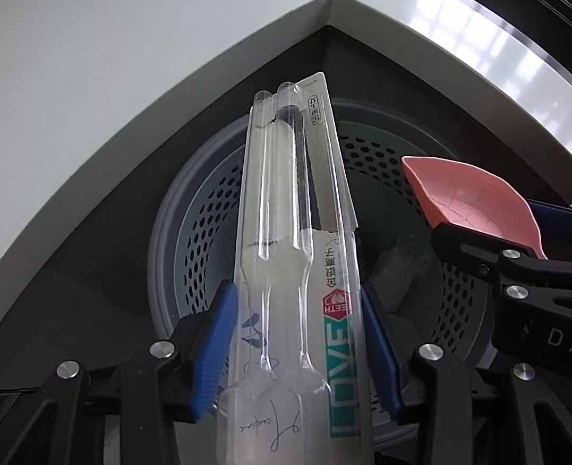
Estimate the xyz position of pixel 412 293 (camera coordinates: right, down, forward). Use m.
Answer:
(0.149, 0.074, 0.359)

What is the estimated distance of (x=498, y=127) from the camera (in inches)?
7.63

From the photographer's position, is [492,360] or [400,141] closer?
[492,360]

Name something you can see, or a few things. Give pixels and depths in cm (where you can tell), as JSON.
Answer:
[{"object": "clear plastic toothbrush package", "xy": [297, 254]}, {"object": "white L-shaped counter", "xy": [111, 36], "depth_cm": 18.5}, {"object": "grey perforated waste bin", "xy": [190, 234], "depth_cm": 24.3}, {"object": "dish", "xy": [472, 201], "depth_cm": 16.7}]

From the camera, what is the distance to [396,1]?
199 millimetres

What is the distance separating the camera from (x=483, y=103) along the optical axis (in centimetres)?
19.1

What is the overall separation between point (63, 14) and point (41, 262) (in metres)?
0.24

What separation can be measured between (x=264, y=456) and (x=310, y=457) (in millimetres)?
16

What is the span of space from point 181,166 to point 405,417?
224 mm

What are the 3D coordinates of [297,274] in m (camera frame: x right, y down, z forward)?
(0.004, 0.016, 0.122)

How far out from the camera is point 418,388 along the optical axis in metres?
0.07

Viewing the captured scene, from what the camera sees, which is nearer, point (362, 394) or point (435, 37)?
point (362, 394)

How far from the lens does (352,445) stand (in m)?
0.09

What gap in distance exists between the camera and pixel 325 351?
108mm

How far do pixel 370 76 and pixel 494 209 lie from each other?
0.584ft

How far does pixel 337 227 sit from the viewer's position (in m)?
0.13

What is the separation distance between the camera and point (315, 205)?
0.13m
